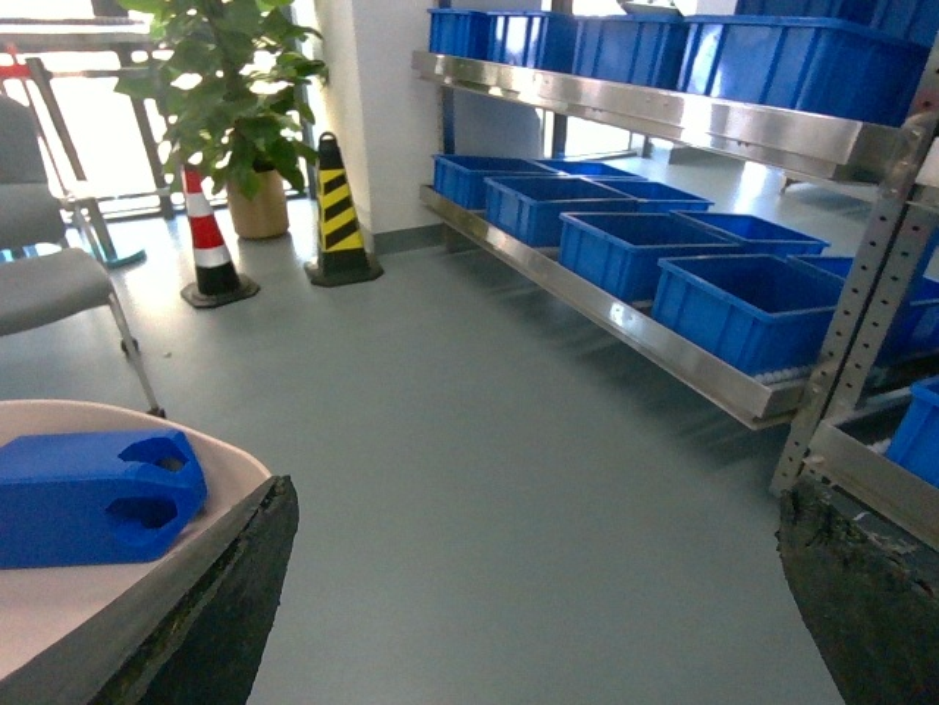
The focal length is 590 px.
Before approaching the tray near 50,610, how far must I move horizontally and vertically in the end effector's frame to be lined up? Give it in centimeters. 18.1 centimeters left and 13.2 centimeters down.
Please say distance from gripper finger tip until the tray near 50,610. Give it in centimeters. ~23.7 centimeters.
